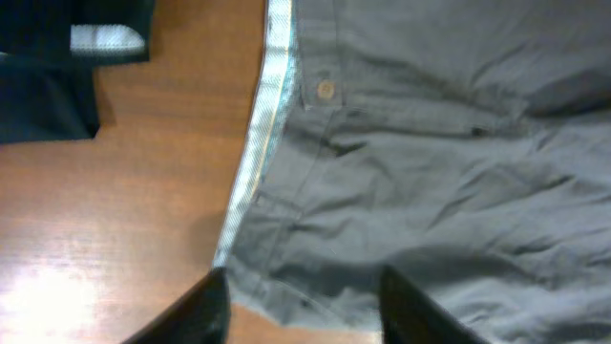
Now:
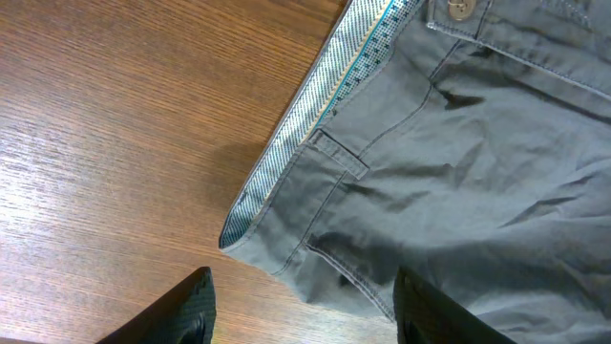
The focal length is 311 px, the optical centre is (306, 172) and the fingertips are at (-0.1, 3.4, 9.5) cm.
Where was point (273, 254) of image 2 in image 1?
[241, 289]
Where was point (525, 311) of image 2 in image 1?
[477, 299]
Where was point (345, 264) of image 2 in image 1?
[298, 287]
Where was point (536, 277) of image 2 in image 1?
[470, 267]
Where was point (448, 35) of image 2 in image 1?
[325, 109]
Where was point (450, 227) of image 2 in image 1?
[382, 241]
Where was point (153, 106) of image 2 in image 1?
[143, 202]
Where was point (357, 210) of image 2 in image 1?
[302, 243]
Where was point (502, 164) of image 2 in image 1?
[400, 184]
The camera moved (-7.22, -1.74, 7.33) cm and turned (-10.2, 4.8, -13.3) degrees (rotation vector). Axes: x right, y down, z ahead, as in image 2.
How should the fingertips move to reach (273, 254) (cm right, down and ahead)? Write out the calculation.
Match in image 1: (241, 289)
Lens distortion: small
With the camera's turn undone = (241, 289) rotated by (10.2, -4.8, 13.3) degrees = (198, 211)
Parallax in x = 198 - 273 = -75 px
Pixels from centre = 198 - 306 = -108 px
Depth = (focal length × move right - pixels from centre × move ahead) / parallax = (311 × (-7.22) - (-108) × 7.33) / (-75) = (-2245.42 - (-791.64)) / (-75) = -1453.78 / (-75) = 19.4 cm
Right of the camera = (x - centre x) × depth / focal length = (273 - 306) × 19.4 / 311 = -2.1 cm
Down from the camera = (y - centre y) × depth / focal length = (254 - 172) × 19.4 / 311 = 5.1 cm
From the fingertips = (right, down, depth) - fingertips = (-2.1, 5.1, 19.4) - (-0.1, 3.4, 9.5) = (-2.0, 1.7, 9.9) cm
Between the fingers? no
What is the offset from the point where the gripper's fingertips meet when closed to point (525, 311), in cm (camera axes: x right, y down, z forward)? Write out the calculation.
Match in image 1: (477, 299)
Lens distortion: small
With the camera's turn undone = (477, 299) rotated by (10.2, -4.8, 13.3) degrees = (412, 264)
Parallax in x = 412 - 525 = -113 px
Pixels from centre = 412 - 306 = 106 px
Depth = (focal length × move right - pixels from centre × move ahead) / parallax = (311 × (-7.22) - 106 × 7.33) / (-113) = (-2245.42 - 776.98) / (-113) = -3022.4 / (-113) = 26.7 cm
Right of the camera ≈ 19.1 cm
Down from the camera ≈ 12.1 cm
From the fingertips = (right, down, depth) - fingertips = (19.1, 12.1, 26.7) - (-0.1, 3.4, 9.5) = (19.2, 8.7, 17.2) cm
Between the fingers? no
